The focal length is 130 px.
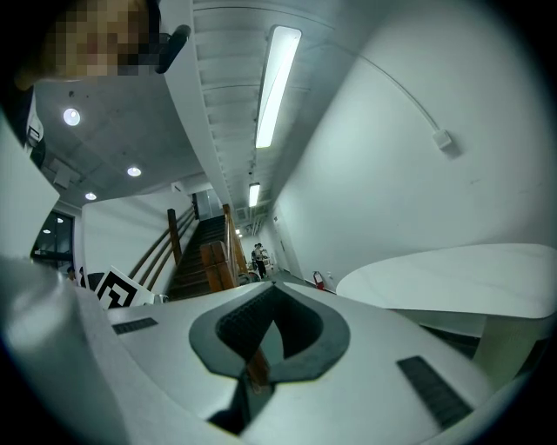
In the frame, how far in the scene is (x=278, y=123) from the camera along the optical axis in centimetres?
155.2

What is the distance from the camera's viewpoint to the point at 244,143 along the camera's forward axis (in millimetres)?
1753

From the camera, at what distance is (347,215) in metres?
1.27

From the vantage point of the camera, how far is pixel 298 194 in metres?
2.20

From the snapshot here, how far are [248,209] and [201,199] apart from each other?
13.796 ft

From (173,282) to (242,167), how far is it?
2621 mm

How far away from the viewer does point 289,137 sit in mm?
1882

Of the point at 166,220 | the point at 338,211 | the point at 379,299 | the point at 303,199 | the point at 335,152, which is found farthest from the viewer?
the point at 166,220

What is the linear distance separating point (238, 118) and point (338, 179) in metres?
1.34

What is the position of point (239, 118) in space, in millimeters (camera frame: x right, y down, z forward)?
(-458, -1206, 1301)

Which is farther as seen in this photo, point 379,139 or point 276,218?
point 276,218

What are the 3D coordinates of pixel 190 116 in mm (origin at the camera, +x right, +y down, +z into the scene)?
(-767, -897, 836)

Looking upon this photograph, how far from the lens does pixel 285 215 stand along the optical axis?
3210 millimetres

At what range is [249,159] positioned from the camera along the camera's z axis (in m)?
2.15

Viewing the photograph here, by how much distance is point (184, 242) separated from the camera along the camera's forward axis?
129.95 inches

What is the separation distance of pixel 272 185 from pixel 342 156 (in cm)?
250.8
